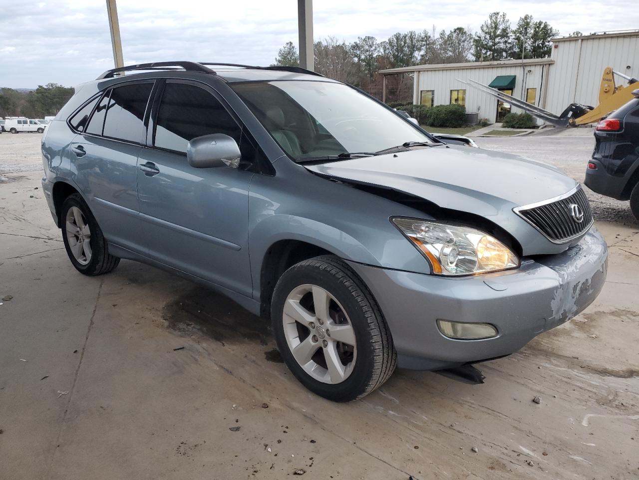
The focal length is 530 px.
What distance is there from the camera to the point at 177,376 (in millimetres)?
3023

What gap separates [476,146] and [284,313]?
2.15 m

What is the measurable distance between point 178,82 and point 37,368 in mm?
1983

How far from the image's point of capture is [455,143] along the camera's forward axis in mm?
4180

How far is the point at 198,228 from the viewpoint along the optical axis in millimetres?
3199

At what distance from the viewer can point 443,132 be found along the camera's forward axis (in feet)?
89.4

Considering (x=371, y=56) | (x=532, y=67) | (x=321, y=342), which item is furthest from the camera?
(x=371, y=56)

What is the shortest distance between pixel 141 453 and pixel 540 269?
1.98 metres

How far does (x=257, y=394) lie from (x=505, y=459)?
1.26 metres

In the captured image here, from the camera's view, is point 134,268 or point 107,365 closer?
point 107,365

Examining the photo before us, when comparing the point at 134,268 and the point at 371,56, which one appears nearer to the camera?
the point at 134,268

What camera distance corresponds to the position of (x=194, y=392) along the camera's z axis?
112 inches

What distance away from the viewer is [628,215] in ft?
21.6

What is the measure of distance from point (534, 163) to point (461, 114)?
91.3 ft

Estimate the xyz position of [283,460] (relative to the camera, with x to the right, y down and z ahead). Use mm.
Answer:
(-159, 968, 2312)

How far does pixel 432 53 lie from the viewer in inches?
2351

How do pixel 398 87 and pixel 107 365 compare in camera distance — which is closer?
pixel 107 365

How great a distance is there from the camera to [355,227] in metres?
2.40

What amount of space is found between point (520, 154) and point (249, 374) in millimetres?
12890

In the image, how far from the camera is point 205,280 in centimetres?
335

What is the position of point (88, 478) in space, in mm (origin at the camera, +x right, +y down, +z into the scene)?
(-982, 1011, 2234)

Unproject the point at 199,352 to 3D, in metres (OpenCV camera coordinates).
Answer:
(-0.75, 0.70, 3.30)

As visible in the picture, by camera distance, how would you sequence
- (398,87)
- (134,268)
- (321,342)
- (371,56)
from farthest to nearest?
(371,56) → (398,87) → (134,268) → (321,342)
